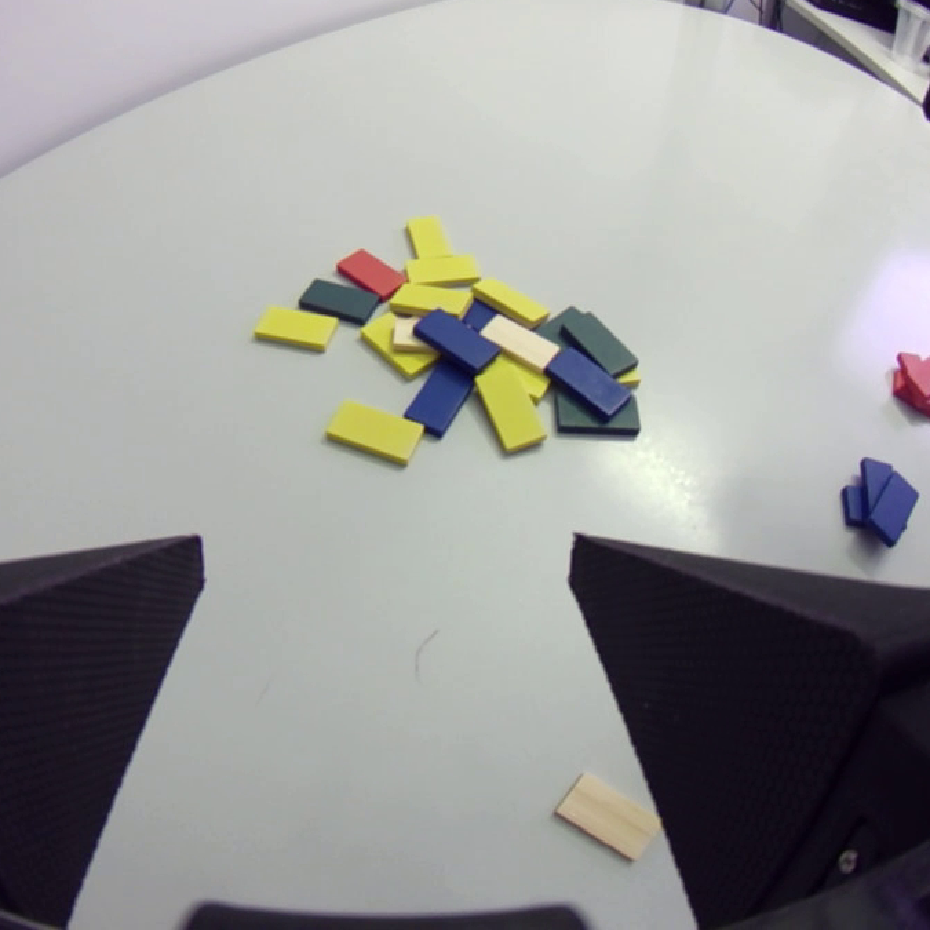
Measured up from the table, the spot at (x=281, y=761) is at 0.0 inches.
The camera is 9.7 inches above the table.
